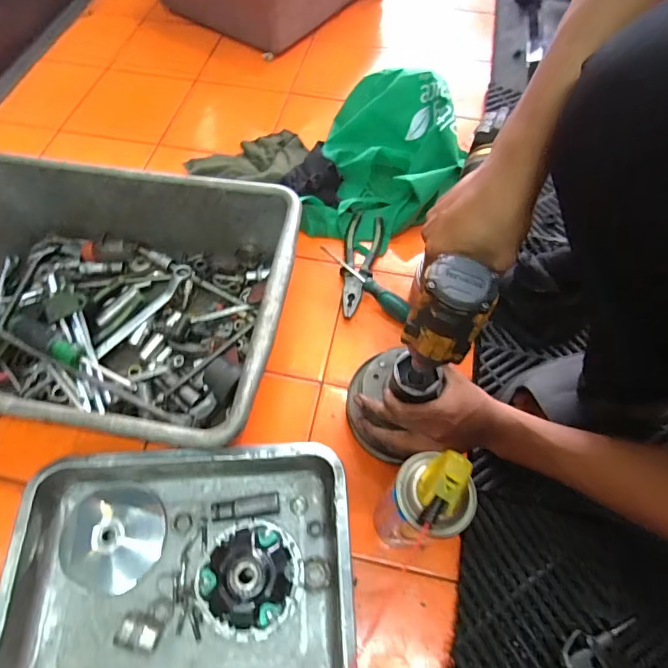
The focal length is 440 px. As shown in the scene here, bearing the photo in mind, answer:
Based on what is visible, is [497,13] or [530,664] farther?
[497,13]

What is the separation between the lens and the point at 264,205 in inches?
22.85

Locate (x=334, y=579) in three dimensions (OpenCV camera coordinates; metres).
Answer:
(0.000, 0.269, 0.482)

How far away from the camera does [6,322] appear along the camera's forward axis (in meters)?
0.577

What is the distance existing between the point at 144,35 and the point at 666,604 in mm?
1372

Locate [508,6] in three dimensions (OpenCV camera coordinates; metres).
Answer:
(0.418, -0.785, 1.055)

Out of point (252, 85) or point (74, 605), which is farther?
point (252, 85)

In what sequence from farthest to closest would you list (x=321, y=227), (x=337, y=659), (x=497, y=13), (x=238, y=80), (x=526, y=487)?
(x=497, y=13) → (x=238, y=80) → (x=321, y=227) → (x=526, y=487) → (x=337, y=659)

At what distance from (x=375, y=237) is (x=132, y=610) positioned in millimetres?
571

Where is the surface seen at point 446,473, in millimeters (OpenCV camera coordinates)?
(79, 98, 311)

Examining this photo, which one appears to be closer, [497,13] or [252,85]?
[252,85]

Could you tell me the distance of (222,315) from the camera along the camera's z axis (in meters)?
0.620

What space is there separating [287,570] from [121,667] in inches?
7.54

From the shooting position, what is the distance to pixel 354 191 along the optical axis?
0.762 meters

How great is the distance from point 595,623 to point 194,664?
42.6 centimetres

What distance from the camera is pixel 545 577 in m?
0.497

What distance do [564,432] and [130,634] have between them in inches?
19.02

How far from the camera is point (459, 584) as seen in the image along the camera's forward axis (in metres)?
0.481

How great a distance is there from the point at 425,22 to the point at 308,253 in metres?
0.807

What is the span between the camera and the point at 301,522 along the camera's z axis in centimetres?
51.6

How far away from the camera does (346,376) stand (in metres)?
0.608

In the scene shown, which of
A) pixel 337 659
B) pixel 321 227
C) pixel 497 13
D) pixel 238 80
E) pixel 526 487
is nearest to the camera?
pixel 337 659

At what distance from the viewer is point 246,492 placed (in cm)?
52.9
